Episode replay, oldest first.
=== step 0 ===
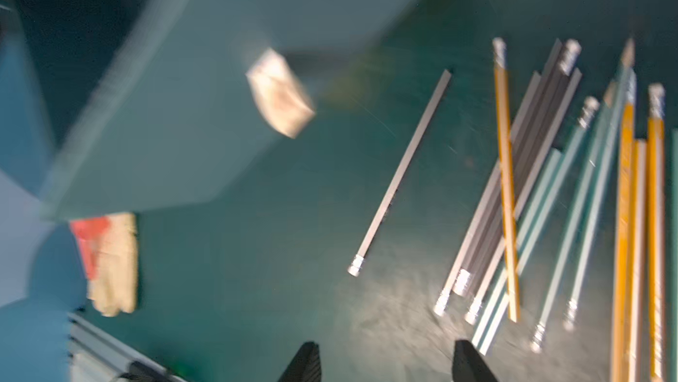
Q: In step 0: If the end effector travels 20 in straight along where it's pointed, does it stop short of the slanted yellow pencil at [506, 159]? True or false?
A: False.
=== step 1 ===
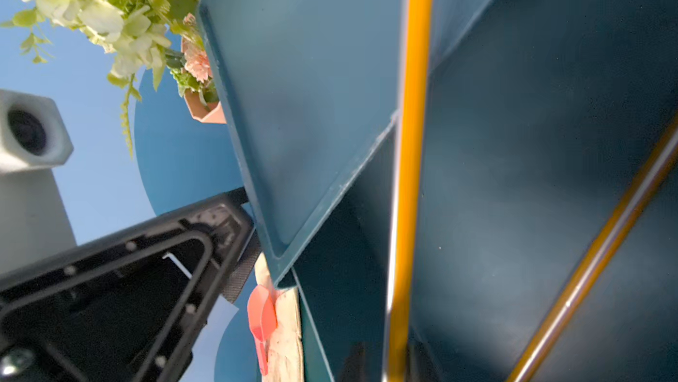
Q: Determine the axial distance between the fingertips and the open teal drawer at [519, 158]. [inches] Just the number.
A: 2.8
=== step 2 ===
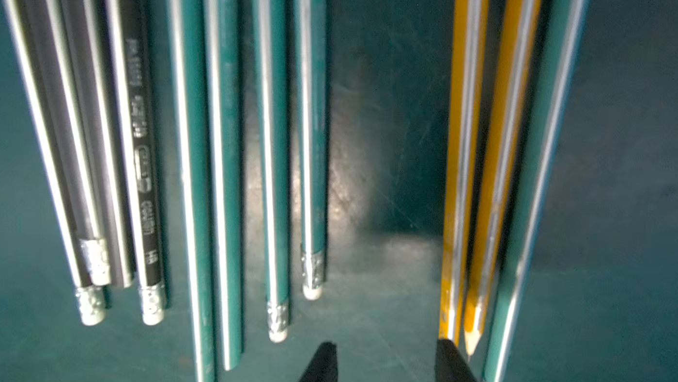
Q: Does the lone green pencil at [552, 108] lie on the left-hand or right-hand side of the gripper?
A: right
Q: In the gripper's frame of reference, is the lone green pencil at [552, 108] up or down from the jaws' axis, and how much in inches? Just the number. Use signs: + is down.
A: -2.6
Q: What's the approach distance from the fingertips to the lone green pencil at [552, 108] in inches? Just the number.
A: 0.8
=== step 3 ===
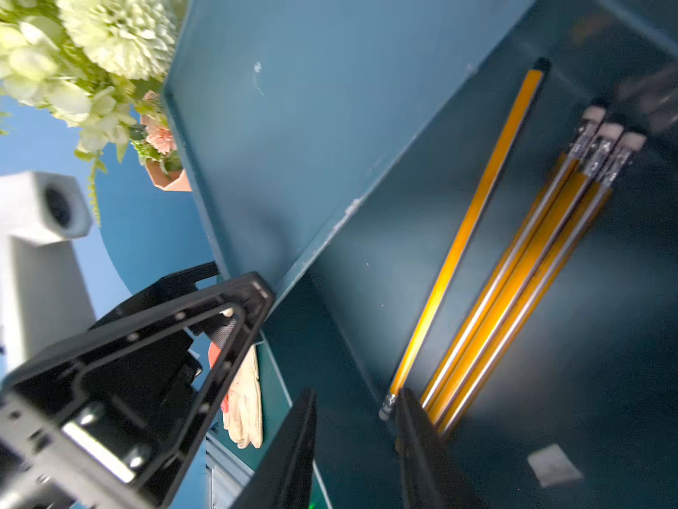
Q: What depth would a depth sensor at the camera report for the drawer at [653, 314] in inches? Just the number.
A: 4.4
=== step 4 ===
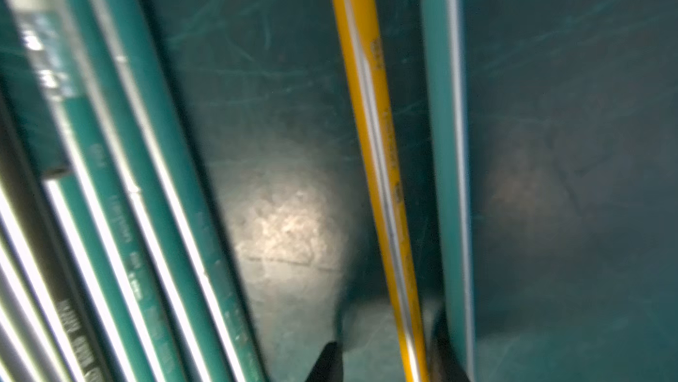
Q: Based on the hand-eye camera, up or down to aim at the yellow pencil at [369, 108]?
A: up
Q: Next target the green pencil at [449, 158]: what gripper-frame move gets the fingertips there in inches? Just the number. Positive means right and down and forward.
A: [0.4, -2.4, 0.1]
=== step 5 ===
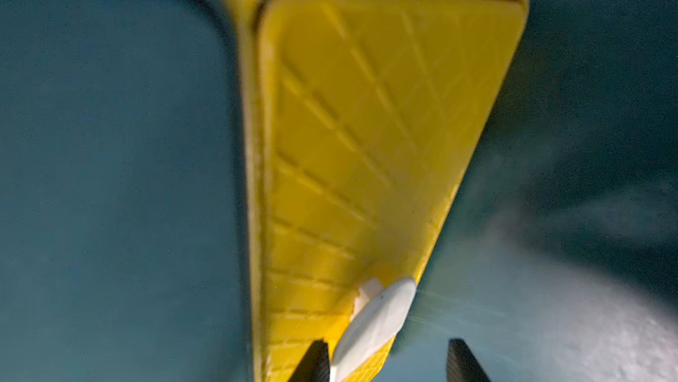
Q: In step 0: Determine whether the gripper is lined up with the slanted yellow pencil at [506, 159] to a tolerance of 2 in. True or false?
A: False.
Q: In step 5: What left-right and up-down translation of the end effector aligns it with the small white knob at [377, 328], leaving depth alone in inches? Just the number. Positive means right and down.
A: [-0.2, -0.1]
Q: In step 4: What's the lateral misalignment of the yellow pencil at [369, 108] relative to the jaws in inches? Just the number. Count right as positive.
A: -0.3
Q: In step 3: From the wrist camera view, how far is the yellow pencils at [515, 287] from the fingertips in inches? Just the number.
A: 3.5
